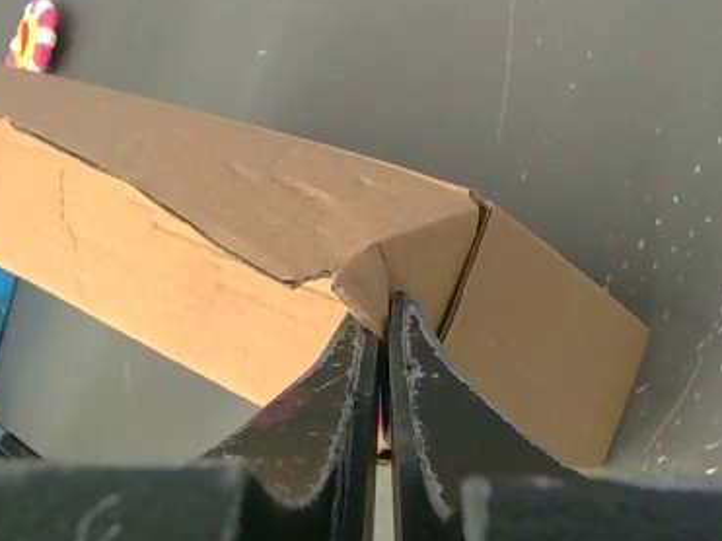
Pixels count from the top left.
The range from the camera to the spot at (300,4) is 17.8 inches.
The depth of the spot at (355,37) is 16.7 inches.
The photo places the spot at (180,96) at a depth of 19.4 inches.
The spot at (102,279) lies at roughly 8.4 inches from the camera.
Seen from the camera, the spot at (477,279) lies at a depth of 6.8 inches.
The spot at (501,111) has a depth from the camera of 14.4 inches.
